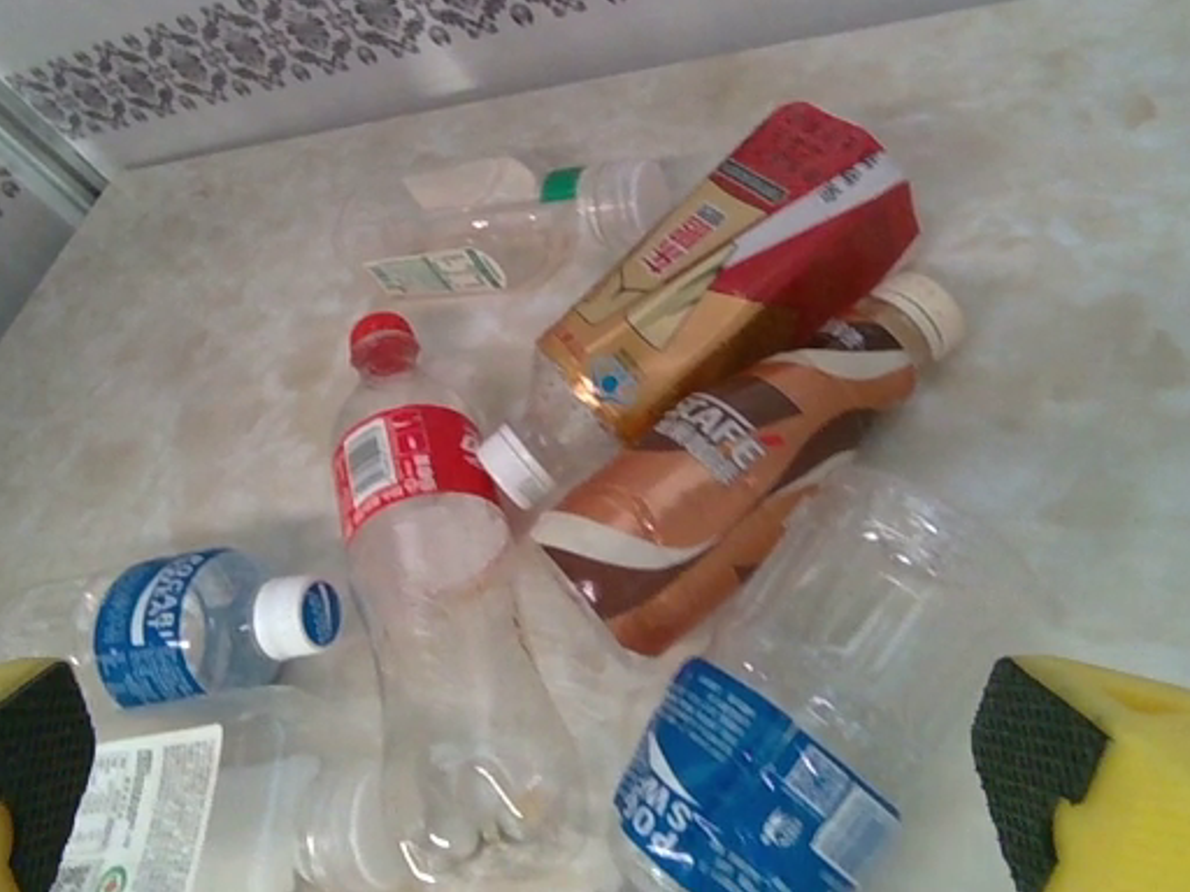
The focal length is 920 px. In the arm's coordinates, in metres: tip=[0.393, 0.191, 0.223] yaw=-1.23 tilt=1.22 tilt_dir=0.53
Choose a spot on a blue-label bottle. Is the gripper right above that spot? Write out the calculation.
Blue-label bottle: pixel (763, 790)
Going straight down, the gripper lands: below the image
Offset right in the image ≈ -0.015 m
Offset up in the image ≈ 0.032 m
Image right, in the arm's axes = (cos(yaw), sin(yaw)) = (cos(-1.23), sin(-1.23)) = (0.334, -0.942)
Image up, in the arm's axes = (-sin(yaw), cos(yaw)) = (0.942, 0.334)
Move = offset right * image right + offset up * image up = -0.015 * (0.334, -0.942) + 0.032 * (0.942, 0.334) = (0.025, 0.025) m
Goal = tip + move = (0.393, 0.191) + (0.025, 0.025) = (0.418, 0.216) m
Length of the move = sqrt(0.025^2 + 0.025^2) = 0.035 m
Lined up (within 0.02 m)? 0.035 >= 0.02, so no
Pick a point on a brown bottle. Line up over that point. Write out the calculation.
Brown bottle: pixel (717, 468)
Going straight down, the gripper lands: below the image
Offset right in the image ≈ -0.014 m
Offset up in the image ≈ 0.126 m
Image right, in the arm's axes = (cos(yaw), sin(yaw)) = (cos(-1.23), sin(-1.23)) = (0.334, -0.942)
Image up, in the arm's axes = (-sin(yaw), cos(yaw)) = (0.942, 0.334)
Move = offset right * image right + offset up * image up = -0.014 * (0.334, -0.942) + 0.126 * (0.942, 0.334) = (0.114, 0.055) m
Goal = tip + move = (0.393, 0.191) + (0.114, 0.055) = (0.507, 0.246) m
Length of the move = sqrt(0.114^2 + 0.055^2) = 0.127 m
Already lined up (within 0.02 m)? 0.127 >= 0.02, so no
